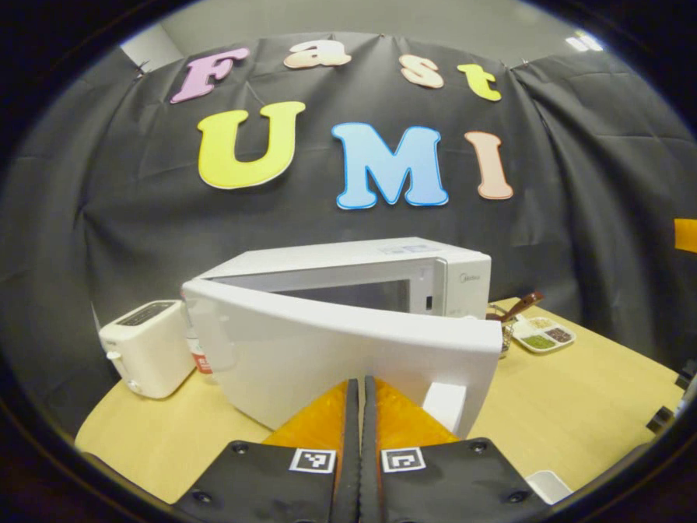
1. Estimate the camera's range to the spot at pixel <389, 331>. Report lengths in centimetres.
13.8
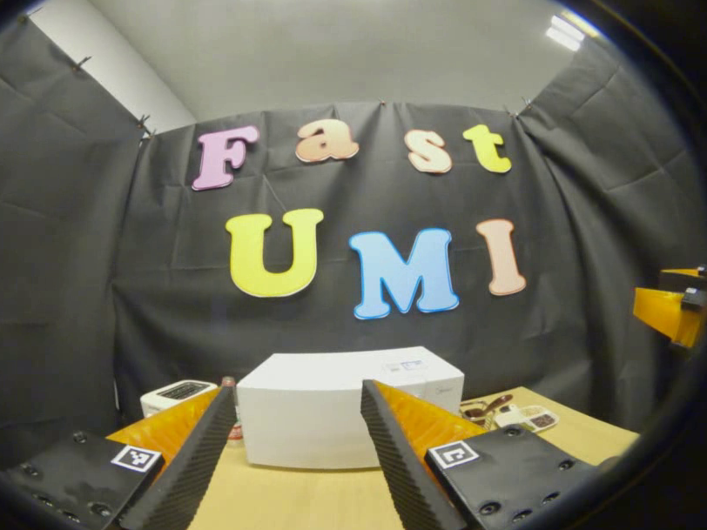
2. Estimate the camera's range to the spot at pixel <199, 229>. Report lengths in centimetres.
92.4
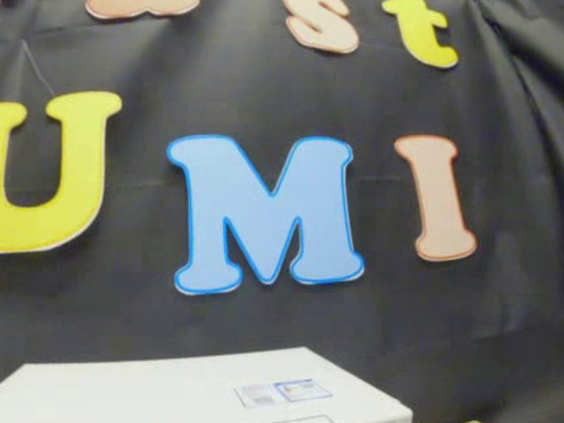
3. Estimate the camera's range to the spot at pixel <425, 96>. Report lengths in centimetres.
100.0
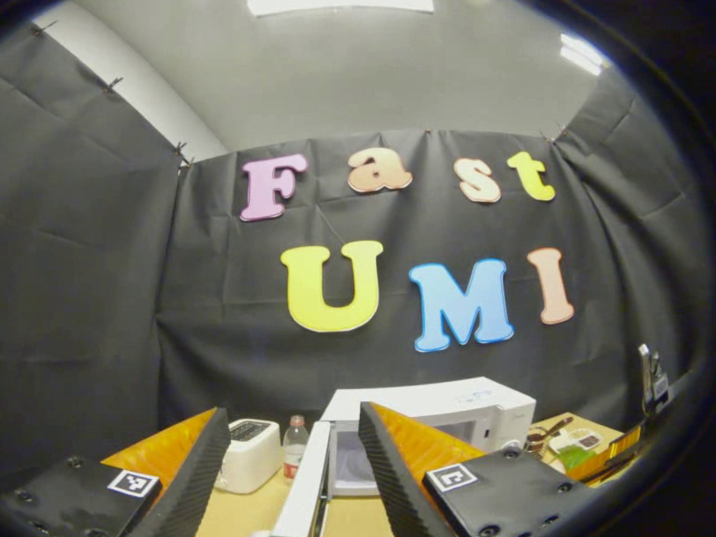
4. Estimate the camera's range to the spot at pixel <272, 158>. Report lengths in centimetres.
119.5
